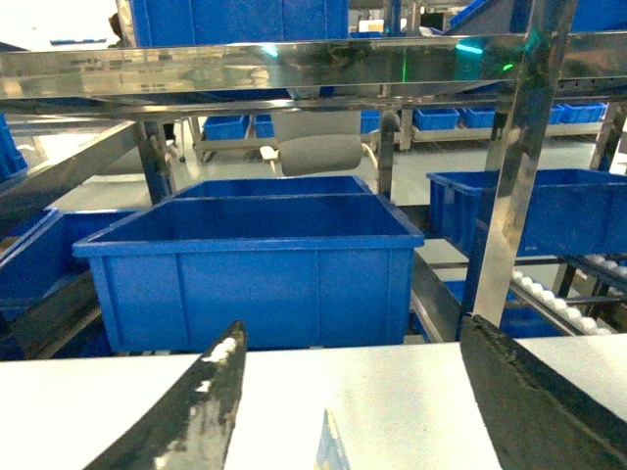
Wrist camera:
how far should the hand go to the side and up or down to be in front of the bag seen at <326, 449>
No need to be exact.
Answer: Left 0.01 m, then down 0.16 m.
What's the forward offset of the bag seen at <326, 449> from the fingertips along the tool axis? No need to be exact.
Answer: 0.07 m.
